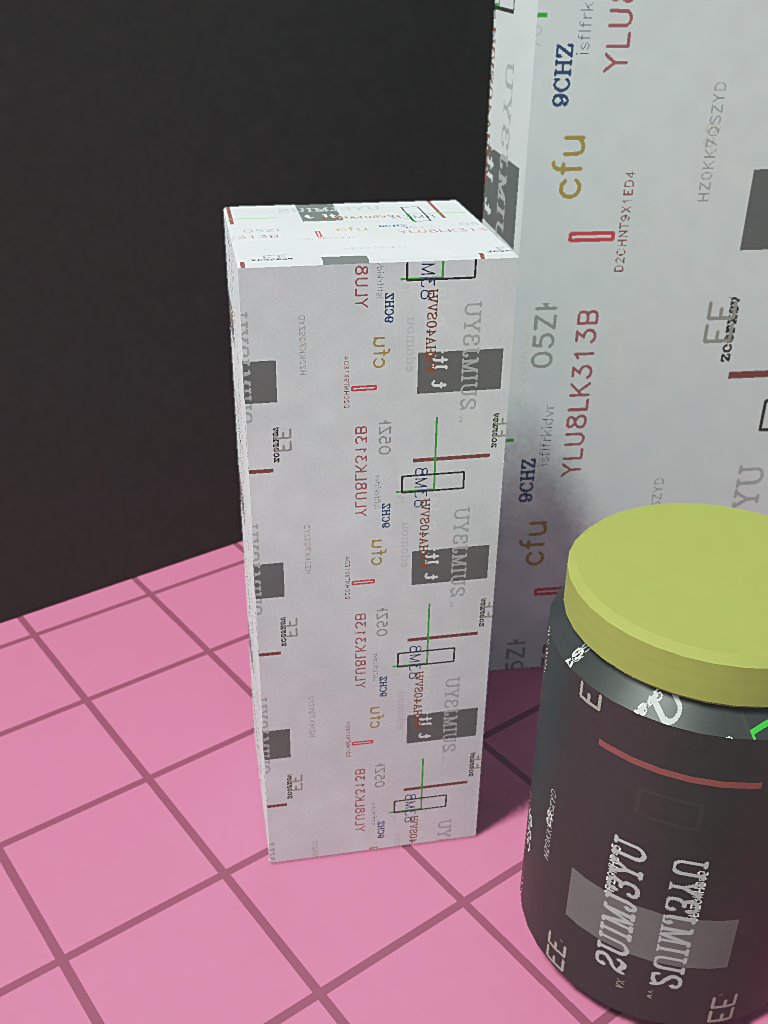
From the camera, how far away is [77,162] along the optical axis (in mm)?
415

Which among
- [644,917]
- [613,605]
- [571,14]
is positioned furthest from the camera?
[571,14]

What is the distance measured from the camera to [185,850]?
359 mm

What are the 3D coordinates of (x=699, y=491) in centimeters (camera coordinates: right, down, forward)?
(12.6, -0.8, 42.0)

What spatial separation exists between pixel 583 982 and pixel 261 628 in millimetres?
138

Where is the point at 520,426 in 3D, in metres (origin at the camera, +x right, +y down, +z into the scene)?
(0.051, -0.032, 0.394)

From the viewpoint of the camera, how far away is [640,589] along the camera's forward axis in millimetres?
266

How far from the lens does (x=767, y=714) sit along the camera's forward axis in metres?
0.248

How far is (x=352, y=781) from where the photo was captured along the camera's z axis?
0.343m

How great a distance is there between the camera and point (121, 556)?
50.1 centimetres

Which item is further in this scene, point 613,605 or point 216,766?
point 216,766

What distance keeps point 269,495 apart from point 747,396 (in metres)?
0.209

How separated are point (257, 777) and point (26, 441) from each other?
0.577ft

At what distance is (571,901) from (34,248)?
12.29 inches

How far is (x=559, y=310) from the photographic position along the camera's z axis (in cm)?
37.4

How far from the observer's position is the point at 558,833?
0.294 meters

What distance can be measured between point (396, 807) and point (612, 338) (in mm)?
183

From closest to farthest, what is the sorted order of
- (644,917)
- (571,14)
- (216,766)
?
(644,917)
(571,14)
(216,766)

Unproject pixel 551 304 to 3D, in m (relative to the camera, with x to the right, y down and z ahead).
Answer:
(0.059, -0.074, 0.373)

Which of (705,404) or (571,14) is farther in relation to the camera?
(705,404)

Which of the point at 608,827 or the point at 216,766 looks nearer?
the point at 608,827

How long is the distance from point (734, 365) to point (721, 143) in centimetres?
8.2

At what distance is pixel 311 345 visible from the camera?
0.884 feet
